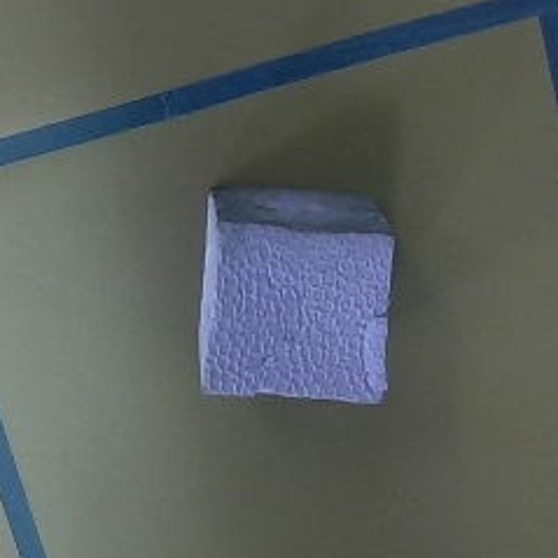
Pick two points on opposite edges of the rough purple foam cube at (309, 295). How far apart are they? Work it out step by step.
Physical size ≈ 5.8 cm
Opposite edges: (204, 289), (388, 300)
Size in pixels = √((388 - 204)² + (300 - 289)²) = 184 px
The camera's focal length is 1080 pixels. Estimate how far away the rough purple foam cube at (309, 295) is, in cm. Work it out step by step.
Distance from the camera = focal length · physical size / size in pixels = 1080 · 5.8 / 184 = 34.0 cm
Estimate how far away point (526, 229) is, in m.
0.398
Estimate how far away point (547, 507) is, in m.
0.420
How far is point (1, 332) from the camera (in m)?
0.404
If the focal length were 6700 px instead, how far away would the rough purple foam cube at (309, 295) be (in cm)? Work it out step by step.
Distance from the camera = focal length · physical size / size in pixels = 6700 · 5.8 / 184 = 211.2 cm
